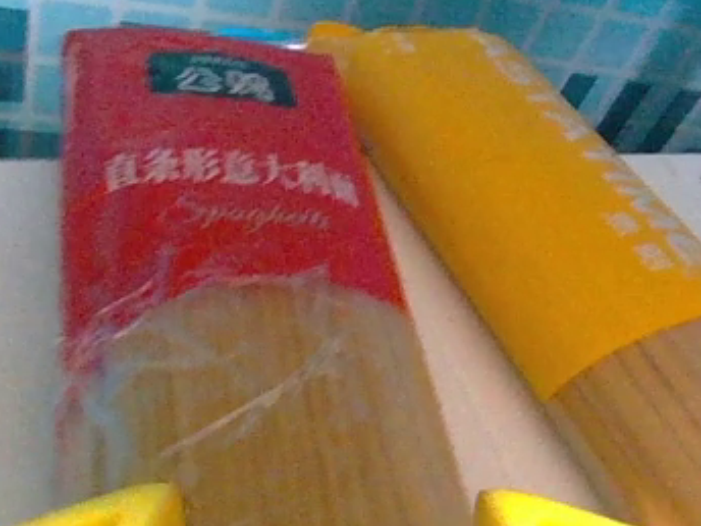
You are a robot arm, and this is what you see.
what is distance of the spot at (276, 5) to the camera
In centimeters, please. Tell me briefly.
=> Relative to the camera, the spot at (276, 5) sits at a depth of 38.8 cm.
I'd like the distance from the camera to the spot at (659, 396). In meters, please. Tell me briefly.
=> Relative to the camera, the spot at (659, 396) sits at a depth of 0.187 m.
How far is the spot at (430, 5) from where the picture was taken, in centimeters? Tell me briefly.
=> Looking through the camera, the spot at (430, 5) is about 41.3 cm away.
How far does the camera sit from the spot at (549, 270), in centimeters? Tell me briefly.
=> Along the camera's viewing axis, the spot at (549, 270) is 20.8 cm out.
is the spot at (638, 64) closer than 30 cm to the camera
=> Nope.
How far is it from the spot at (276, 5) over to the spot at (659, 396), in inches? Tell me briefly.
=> The real-world distance between the spot at (276, 5) and the spot at (659, 396) is approximately 10.9 in.
